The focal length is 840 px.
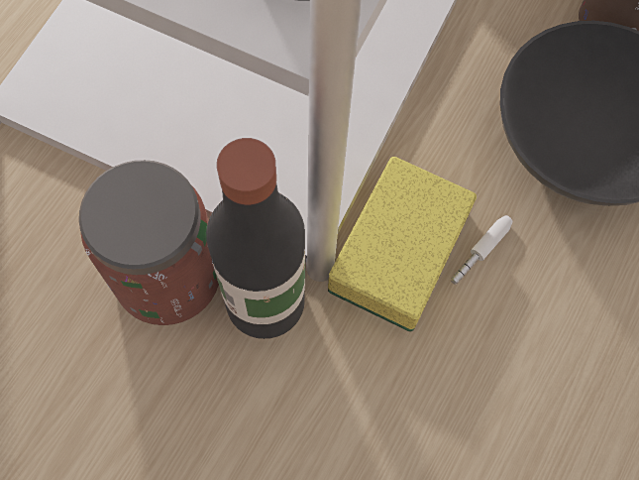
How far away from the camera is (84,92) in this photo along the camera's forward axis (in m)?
0.686

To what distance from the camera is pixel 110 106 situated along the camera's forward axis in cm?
68.2

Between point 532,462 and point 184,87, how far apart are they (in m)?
0.397

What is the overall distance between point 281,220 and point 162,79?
0.267 metres

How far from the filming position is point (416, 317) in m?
0.601

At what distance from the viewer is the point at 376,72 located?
69.8 centimetres

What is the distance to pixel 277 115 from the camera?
0.682 metres

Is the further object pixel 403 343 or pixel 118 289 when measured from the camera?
pixel 403 343

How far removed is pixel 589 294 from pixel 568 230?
5.4 centimetres

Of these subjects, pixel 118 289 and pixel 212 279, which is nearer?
pixel 118 289

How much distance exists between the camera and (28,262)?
649 millimetres

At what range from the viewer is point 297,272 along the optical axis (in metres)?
0.532

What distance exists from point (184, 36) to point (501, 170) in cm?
34.0

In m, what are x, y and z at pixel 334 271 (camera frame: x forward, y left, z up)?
(0.612, -0.011, -0.023)

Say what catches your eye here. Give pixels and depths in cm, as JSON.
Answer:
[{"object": "bowl", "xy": [602, 113], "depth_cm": 70.2}, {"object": "jar", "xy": [150, 241], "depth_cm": 52.4}, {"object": "plug", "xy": [484, 246], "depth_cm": 64.7}, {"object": "bottle", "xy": [257, 243], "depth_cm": 47.7}]

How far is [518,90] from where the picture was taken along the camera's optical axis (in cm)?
68.3

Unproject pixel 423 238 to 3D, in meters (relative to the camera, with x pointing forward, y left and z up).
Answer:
(0.623, -0.077, 0.001)
